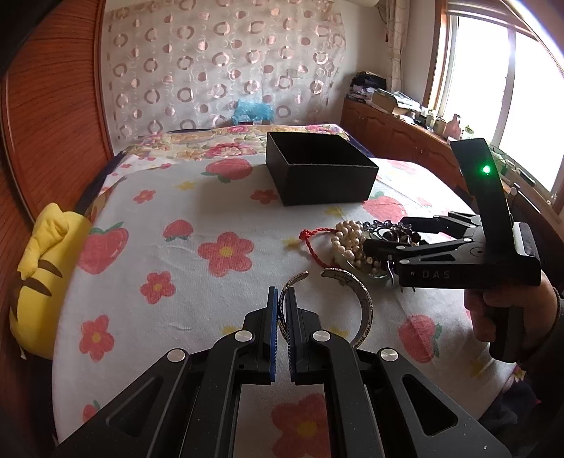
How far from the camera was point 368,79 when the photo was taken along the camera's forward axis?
155.1cm

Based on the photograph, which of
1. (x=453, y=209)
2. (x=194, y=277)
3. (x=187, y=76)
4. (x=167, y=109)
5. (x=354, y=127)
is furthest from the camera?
(x=354, y=127)

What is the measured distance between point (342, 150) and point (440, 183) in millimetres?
283

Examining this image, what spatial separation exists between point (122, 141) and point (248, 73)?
1354mm

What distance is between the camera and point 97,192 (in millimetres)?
559

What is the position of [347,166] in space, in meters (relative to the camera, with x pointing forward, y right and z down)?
(0.239, 0.077, -0.087)

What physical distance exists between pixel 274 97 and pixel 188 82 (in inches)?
32.35

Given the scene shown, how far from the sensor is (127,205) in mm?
245

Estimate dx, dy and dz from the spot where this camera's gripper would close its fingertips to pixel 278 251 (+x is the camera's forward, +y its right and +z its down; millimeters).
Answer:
(79, -3, -23)

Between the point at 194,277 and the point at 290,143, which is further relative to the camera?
the point at 290,143

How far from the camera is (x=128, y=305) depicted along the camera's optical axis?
0.148m

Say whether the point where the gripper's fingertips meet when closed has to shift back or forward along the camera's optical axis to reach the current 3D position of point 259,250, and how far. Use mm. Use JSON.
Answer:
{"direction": "forward", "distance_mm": 79}

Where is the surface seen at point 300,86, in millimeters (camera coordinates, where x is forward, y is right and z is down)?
(1682, 182, -1455)

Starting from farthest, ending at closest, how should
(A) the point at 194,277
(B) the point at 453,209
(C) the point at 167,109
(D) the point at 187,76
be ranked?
(C) the point at 167,109 → (D) the point at 187,76 → (B) the point at 453,209 → (A) the point at 194,277

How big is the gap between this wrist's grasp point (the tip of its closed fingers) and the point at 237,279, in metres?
0.065

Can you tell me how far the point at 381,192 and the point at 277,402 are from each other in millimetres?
318

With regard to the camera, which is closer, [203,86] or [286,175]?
[286,175]

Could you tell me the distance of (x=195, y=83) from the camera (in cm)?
142.4

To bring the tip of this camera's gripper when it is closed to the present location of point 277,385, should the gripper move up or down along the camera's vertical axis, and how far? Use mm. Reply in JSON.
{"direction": "down", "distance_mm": 64}

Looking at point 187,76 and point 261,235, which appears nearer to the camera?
point 261,235

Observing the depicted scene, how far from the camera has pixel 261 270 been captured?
7.57 inches

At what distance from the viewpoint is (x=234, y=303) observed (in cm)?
16.7

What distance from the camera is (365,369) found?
2.50 inches

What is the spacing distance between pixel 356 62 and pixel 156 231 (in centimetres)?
243.4

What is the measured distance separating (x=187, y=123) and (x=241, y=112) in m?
0.516

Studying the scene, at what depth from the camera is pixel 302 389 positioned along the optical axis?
0.121 m

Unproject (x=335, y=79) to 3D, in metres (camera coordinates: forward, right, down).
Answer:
(1.681, 0.535, -1.598)
